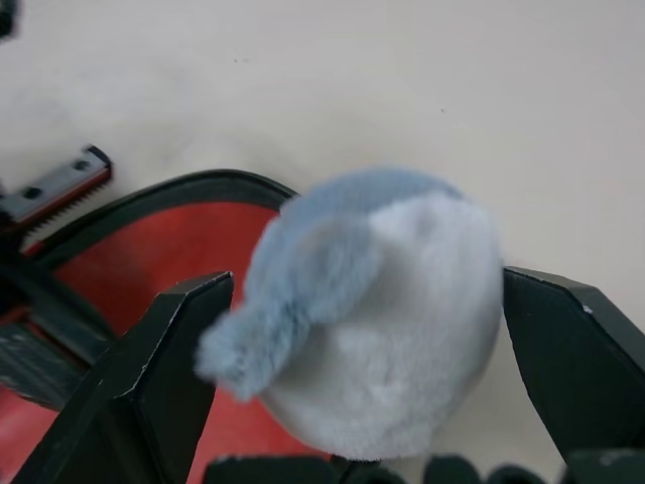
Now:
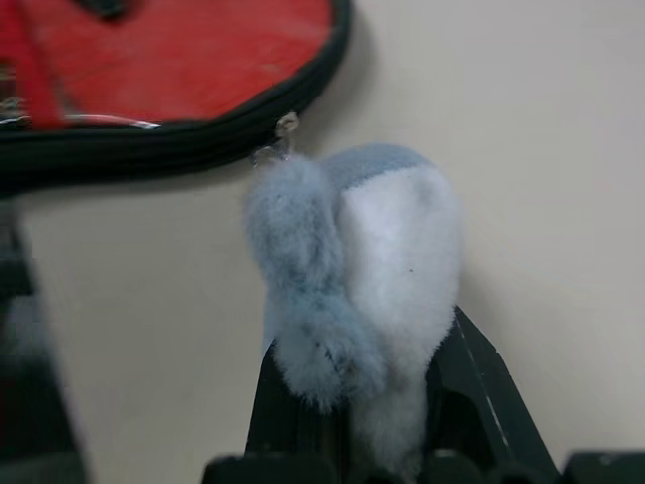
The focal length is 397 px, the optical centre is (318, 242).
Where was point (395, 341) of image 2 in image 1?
moved
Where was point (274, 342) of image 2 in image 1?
on the gripper
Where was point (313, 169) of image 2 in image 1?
moved
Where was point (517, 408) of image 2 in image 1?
on the gripper
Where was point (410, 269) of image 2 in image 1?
moved
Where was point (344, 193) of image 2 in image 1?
moved
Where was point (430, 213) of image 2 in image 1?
moved
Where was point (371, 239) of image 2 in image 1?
moved
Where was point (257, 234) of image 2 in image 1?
moved
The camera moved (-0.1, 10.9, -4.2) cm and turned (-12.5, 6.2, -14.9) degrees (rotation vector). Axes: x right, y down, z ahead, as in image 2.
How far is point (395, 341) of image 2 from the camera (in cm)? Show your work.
Same point in image 1: it moved, so can't triangulate
Depth by eye ≈ 6.3 cm
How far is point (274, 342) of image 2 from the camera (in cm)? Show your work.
Same point in image 1: it moves with the camera, so can't triangulate
Depth by eye ≈ 6.5 cm
